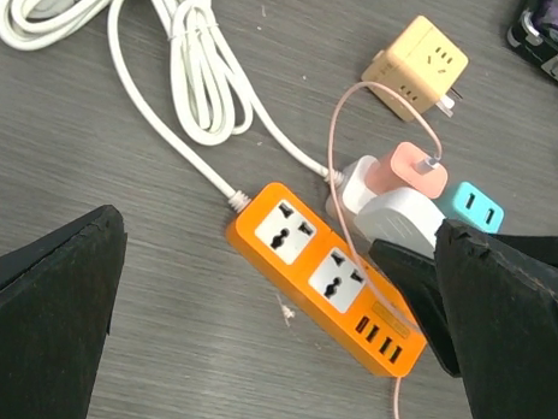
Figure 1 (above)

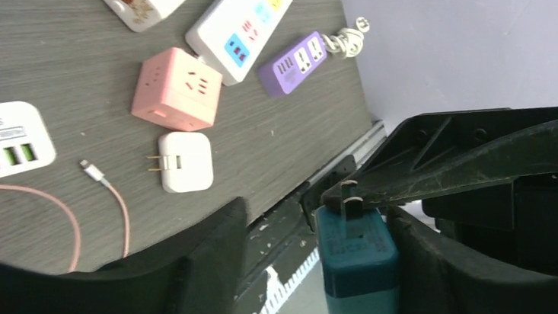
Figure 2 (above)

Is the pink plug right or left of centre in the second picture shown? Left.
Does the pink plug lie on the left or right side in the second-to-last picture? Right.
